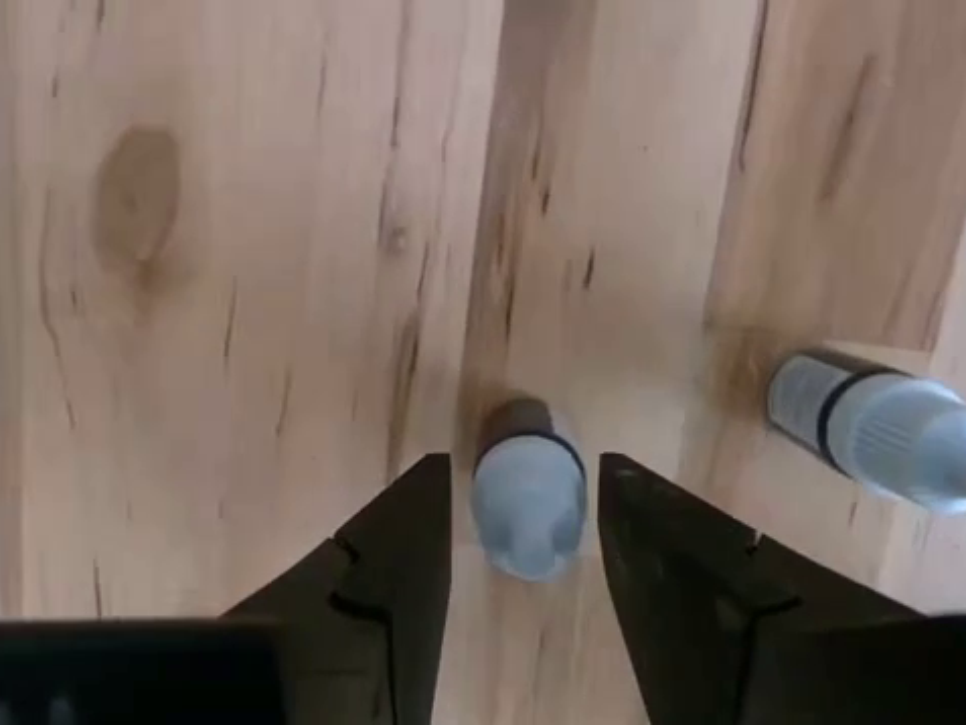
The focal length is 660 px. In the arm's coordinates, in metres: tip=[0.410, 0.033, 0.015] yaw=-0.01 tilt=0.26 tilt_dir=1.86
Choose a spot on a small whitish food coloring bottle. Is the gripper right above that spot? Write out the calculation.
Small whitish food coloring bottle: at (527, 487)
Spot straight below the gripper: (526, 478)
Gap right in the picture ≈ 0.000 m
Gap up in the picture ≈ 0.002 m
Picture right, in the arm's axes = (cos(yaw), sin(yaw)) = (cos(-0.01), sin(-0.01)) = (1.000, -0.010)
Picture up, in the arm's axes = (-sin(yaw), cos(yaw)) = (0.010, 1.000)
Move = gap right · picture right + gap up · picture up = 0.000 · (1.000, -0.010) + 0.002 · (0.010, 1.000) = (0.000, 0.002) m
Target = tip + move = (0.410, 0.033) + (0.000, 0.002) = (0.410, 0.035) m
Distance to move = √(0.000² + 0.002²) = 0.002 m
Lined up (within 0.02 m)? 0.002 < 0.02, so yes
